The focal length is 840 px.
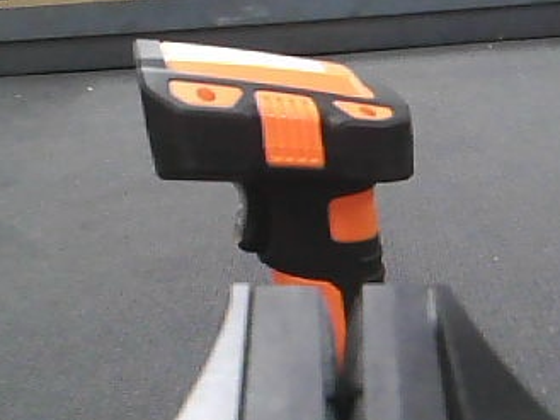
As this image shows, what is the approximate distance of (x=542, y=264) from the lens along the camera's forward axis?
494 mm

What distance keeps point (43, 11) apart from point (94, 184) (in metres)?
0.352

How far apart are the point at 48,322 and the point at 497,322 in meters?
0.253

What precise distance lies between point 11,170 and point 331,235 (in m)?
0.468

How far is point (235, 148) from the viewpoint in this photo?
0.276 metres

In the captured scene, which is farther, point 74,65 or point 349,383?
point 74,65

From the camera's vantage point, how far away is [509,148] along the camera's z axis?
0.647 meters

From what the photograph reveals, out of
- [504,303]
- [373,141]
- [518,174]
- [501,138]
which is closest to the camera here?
[373,141]

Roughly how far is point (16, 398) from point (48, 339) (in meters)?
0.049

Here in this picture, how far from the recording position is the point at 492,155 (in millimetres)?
640

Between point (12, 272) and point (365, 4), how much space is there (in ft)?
1.669

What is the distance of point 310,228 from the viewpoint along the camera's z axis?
31.5cm

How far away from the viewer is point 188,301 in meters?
0.505

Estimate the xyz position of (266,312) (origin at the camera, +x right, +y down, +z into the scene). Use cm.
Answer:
(-0.2, 1.3, 11.0)

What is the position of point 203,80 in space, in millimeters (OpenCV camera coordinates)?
(-25, -43, 279)

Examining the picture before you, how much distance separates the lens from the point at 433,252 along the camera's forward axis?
1.705 ft

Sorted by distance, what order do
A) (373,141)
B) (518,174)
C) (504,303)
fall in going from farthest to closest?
(518,174)
(504,303)
(373,141)

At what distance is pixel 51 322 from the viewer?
503mm

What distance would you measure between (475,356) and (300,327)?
0.071 ft

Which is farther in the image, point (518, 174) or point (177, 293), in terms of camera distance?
point (518, 174)

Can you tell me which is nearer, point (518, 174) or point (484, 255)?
point (484, 255)

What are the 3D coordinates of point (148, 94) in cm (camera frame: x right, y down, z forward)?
(-4.2, -3.7, 27.0)

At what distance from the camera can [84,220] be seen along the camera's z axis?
2.025 feet
